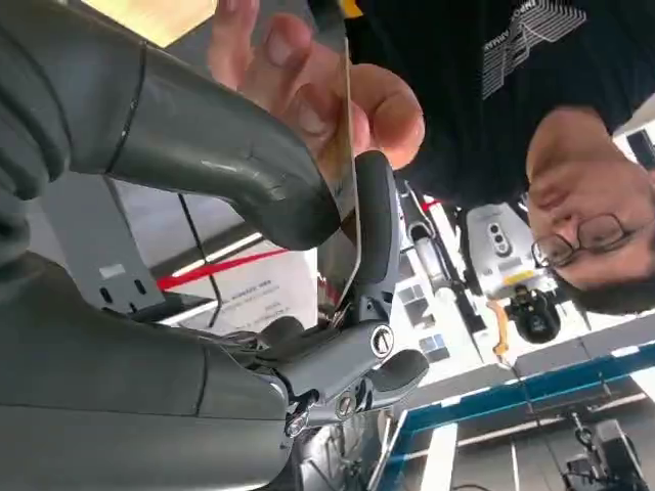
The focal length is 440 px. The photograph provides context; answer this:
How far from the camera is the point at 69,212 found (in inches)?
44.65

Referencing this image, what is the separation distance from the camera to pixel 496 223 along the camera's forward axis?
5.460ft

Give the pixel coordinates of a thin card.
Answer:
[343,153]

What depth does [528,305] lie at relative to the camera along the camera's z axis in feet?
5.67

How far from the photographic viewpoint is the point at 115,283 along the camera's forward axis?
1.14 meters

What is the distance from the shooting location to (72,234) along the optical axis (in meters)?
1.11

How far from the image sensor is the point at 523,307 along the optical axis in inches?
68.25

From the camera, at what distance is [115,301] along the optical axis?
1113 mm
